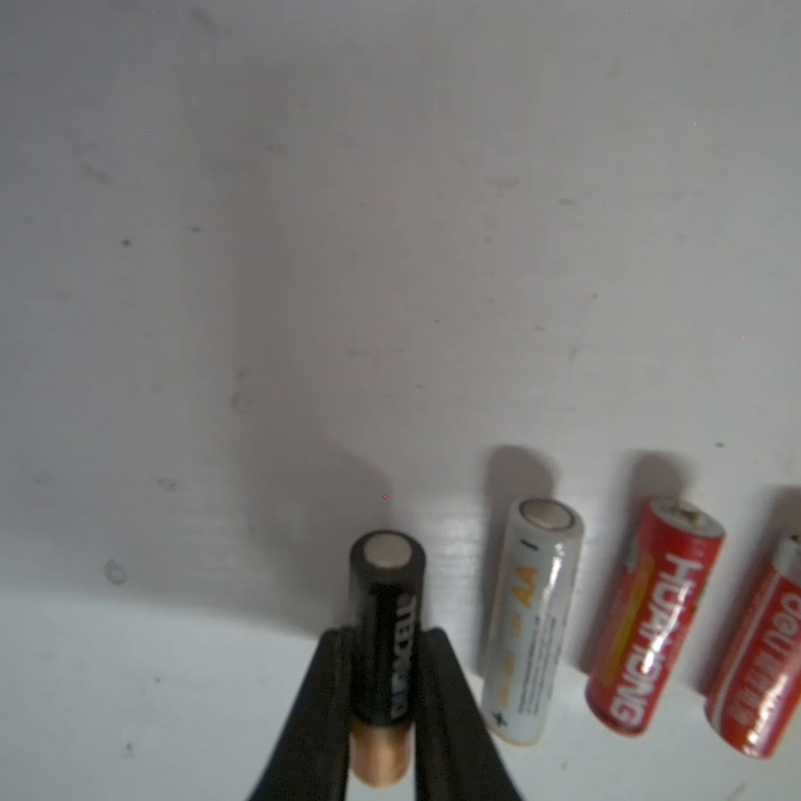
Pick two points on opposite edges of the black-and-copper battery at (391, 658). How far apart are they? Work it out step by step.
Real size ≈ 1.1 cm
Opposite edges: (353, 658), (414, 658)
Apparent size = 414 − 353 = 61 px
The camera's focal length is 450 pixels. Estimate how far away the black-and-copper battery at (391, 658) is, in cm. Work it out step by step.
Distance = focal length × real size / apparent size = 450 × 1.1 / 61 = 8.1 cm
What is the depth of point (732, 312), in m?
0.081
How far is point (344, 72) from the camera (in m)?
0.068
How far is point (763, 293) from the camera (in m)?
0.080
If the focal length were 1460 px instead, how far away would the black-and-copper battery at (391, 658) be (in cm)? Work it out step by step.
Distance = focal length × real size / apparent size = 1460 × 1.1 / 61 = 26.3 cm
